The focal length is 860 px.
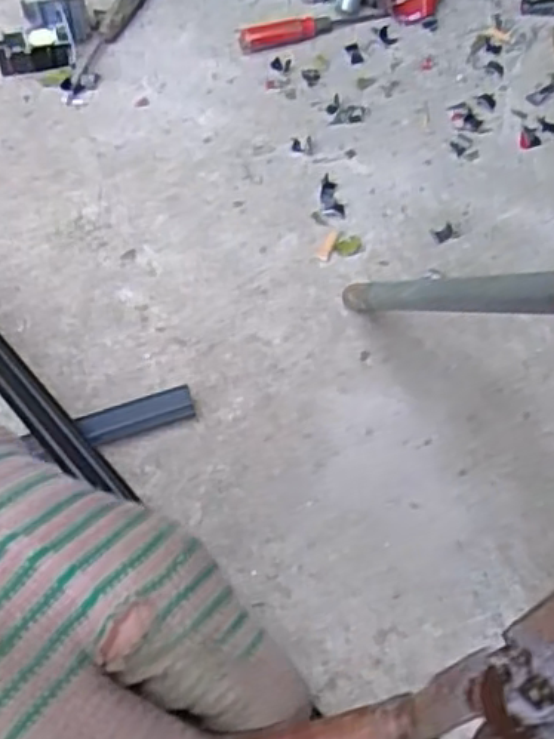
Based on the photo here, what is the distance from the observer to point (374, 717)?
200 millimetres

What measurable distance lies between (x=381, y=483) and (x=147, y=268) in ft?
1.02

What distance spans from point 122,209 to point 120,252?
2.03 inches

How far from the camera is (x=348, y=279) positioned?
2.782 ft

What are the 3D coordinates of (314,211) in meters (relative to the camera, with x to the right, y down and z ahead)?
(0.039, -0.162, 0.876)

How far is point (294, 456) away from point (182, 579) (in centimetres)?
55.5

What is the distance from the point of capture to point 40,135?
36.36 inches

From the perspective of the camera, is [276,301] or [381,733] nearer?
[381,733]

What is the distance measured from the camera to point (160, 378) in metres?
0.80

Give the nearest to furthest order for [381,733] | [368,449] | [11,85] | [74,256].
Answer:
[381,733] < [368,449] < [74,256] < [11,85]

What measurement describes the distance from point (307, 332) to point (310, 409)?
0.08 meters

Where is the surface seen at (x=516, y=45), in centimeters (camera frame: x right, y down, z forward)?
(27.9, -37.8, 99.2)

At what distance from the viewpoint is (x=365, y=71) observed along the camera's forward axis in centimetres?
97.1

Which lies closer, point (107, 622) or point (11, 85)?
point (107, 622)

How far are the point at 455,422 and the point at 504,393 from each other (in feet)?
0.18

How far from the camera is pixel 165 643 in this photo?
0.665ft

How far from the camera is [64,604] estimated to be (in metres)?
0.20

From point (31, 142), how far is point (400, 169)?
0.39m

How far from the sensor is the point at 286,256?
0.85 m

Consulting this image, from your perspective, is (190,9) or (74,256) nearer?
(74,256)

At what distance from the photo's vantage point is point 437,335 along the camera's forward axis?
0.81 m

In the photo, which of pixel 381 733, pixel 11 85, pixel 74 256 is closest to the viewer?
pixel 381 733

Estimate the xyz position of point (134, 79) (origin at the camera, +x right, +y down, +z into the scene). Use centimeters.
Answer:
(-15.7, -32.0, 95.2)
